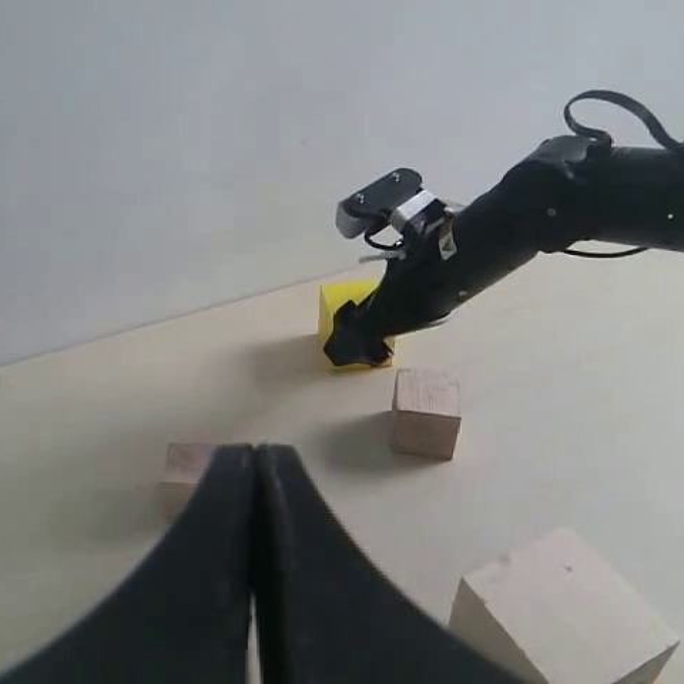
<question>Does the width of the medium-small cube at [429, 412] exceed 10 centimeters? True or false?</question>
<answer>false</answer>
<question>Camera-wise, the large cube at [562, 622] or the medium-small cube at [429, 412], which is closer?</question>
<answer>large cube</answer>
<question>Please determine how far apart the tiny cube at [184, 470] and the large cube at [562, 622] are. Give it in cm.</question>
<answer>25.8</answer>
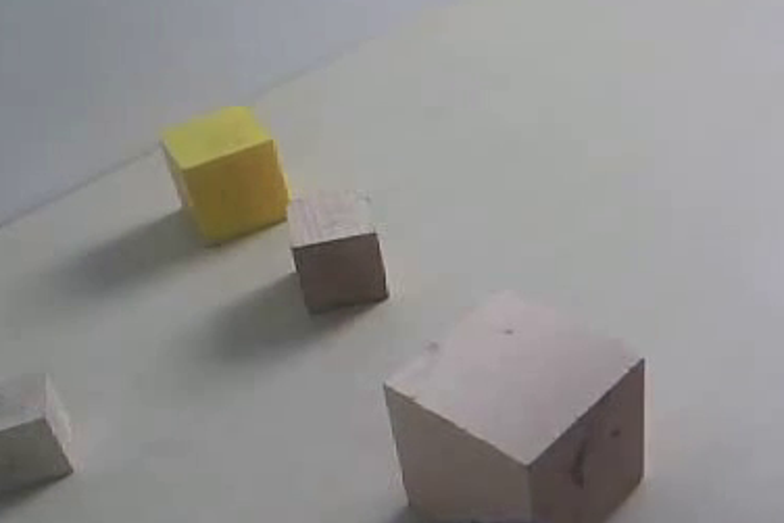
<question>Does the width of the yellow cube at [226, 173] exceed 4.3 centimeters? True or false?</question>
<answer>true</answer>
<question>Camera-wise, the tiny pale cube at [17, 434] or the yellow cube at [226, 173], which is closer?</question>
<answer>tiny pale cube</answer>
<question>Please determine how far apart the tiny pale cube at [17, 434] and the yellow cube at [226, 173] are. Give it in cm.</question>
<answer>21.7</answer>
